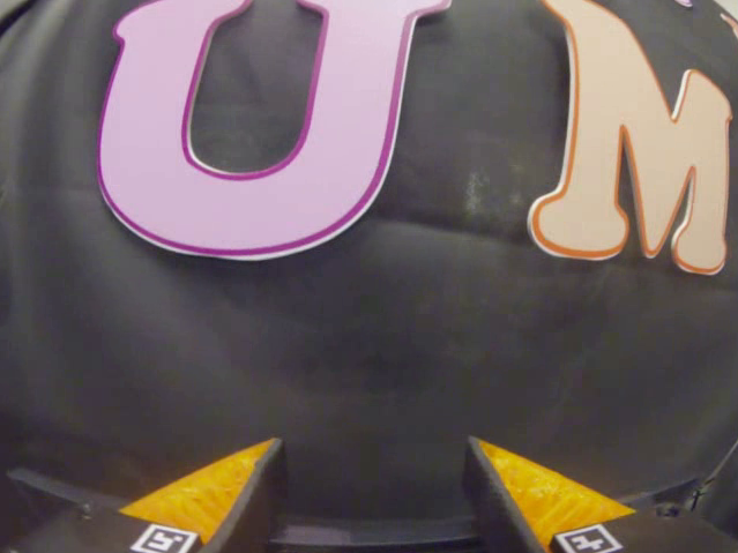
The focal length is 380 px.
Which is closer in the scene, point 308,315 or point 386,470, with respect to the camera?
point 308,315

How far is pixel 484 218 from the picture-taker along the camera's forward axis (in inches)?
10.51

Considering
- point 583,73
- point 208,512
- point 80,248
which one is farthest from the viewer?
point 80,248

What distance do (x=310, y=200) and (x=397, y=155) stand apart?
0.072 meters

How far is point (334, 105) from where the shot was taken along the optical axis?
241 millimetres

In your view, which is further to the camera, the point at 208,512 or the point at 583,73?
the point at 583,73

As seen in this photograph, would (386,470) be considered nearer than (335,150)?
No

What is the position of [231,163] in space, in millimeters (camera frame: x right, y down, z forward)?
(-105, -100, 265)

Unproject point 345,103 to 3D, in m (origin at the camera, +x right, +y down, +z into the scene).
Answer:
(-0.017, -0.140, 0.240)

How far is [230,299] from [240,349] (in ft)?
0.163

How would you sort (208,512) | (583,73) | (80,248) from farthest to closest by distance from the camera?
1. (80,248)
2. (583,73)
3. (208,512)

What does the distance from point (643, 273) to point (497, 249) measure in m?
0.159

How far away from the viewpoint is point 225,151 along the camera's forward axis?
0.263 metres

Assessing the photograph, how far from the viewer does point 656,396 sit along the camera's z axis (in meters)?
0.322

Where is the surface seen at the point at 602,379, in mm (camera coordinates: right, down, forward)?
(229, 113, 308)

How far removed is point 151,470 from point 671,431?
657 millimetres

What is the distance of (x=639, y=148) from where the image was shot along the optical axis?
0.796 feet

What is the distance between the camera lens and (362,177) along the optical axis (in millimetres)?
255

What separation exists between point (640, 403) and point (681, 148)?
1.040 ft

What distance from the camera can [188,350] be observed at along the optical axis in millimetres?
303

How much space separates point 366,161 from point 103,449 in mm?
465

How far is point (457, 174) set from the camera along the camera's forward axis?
0.845 feet

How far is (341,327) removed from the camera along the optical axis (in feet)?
0.961
